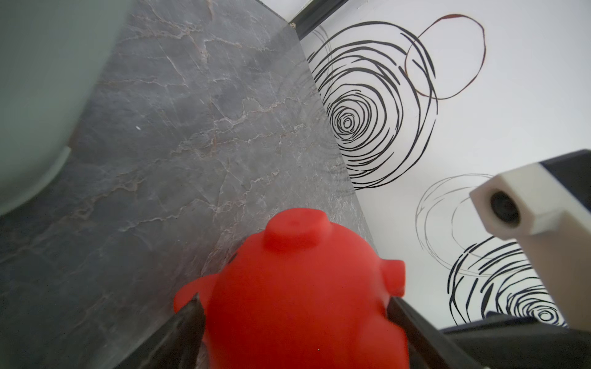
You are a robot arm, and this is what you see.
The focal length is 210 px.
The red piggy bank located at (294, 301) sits 2.2 cm from the gripper's fingertips.
